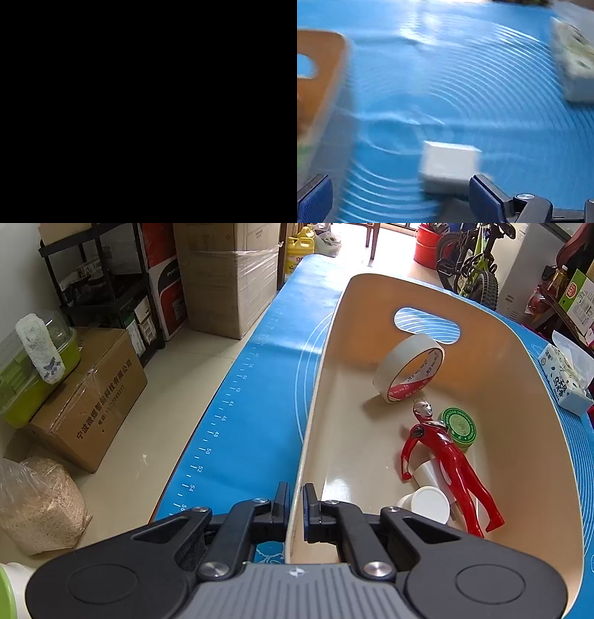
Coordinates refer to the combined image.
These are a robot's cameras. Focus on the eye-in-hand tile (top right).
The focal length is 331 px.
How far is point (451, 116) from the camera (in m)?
0.378
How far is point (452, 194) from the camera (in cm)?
29.5
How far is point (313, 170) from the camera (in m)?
0.203
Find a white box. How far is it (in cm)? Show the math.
Position in the image: (449, 165)
Opposite edges: (419, 166), (476, 173)
Apparent size = √((476 - 419)² + (173 - 166)²) = 57 px
Real size ≈ 5.2 cm
Distance from the camera = focal length × real size / apparent size = 331 × 5.2 / 57 = 30.2 cm
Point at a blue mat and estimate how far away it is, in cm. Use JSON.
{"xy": [496, 78], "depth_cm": 42.5}
